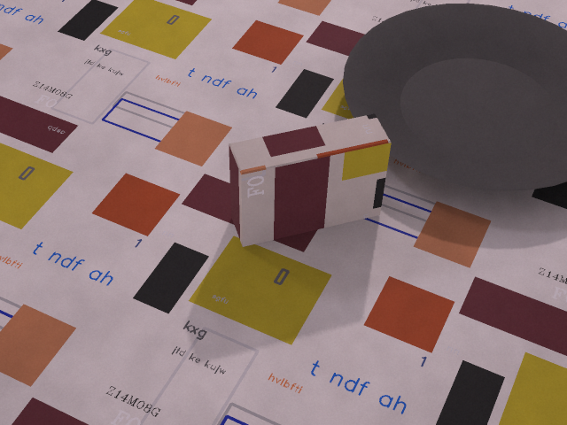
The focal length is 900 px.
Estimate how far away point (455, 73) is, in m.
0.638
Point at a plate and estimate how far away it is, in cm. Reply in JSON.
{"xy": [467, 94], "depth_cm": 62.3}
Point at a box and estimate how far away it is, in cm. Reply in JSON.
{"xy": [307, 179], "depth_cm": 50.7}
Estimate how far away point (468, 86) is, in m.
0.629
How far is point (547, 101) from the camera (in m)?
0.620
